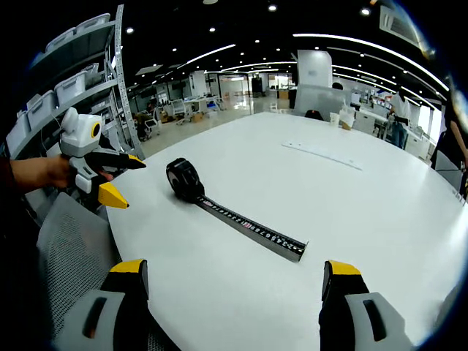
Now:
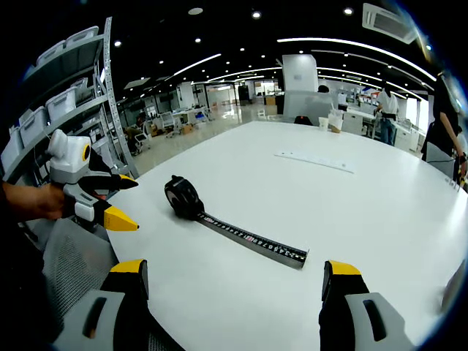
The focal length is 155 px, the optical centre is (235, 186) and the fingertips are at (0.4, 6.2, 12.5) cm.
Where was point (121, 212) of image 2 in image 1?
[115, 189]
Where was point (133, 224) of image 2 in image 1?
[123, 202]
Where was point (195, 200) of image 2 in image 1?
[195, 182]
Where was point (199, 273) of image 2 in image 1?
[193, 257]
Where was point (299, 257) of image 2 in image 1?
[297, 249]
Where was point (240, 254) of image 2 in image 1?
[237, 241]
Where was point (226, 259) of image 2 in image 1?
[221, 245]
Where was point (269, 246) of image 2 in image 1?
[266, 234]
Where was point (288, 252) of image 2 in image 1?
[286, 243]
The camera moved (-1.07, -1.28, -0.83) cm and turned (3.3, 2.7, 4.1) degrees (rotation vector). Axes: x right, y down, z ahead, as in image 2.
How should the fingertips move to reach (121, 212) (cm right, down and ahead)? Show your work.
Same point in image 1: (115, 189)
Lens distortion: too large to triangulate
Estimated depth ~ 15.5 cm
Right of the camera ~ -14.5 cm
Down from the camera ~ 3.2 cm
From the fingertips = (right, down, depth) - fingertips = (-14.5, 3.2, 15.5) - (0.4, 6.2, 12.5) = (-14.9, -3.0, 3.0) cm
Would closing now pinch that exact spot? no
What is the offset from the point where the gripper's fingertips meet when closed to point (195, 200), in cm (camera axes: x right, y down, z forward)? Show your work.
Same point in image 1: (195, 182)
Lens distortion: small
Corrected for the turn = (195, 182) rotated by (-3.3, -2.7, -4.1) degrees = (187, 194)
Disparity in x = 187 - 195 = -8 px, too small to triangulate
Estimated depth ~ 31.5 cm
Right of the camera ~ -8.4 cm
Down from the camera ~ 2.9 cm
From the fingertips = (right, down, depth) - fingertips = (-8.4, 2.9, 31.5) - (0.4, 6.2, 12.5) = (-8.8, -3.3, 19.0) cm
Would closing now pinch that exact spot? no
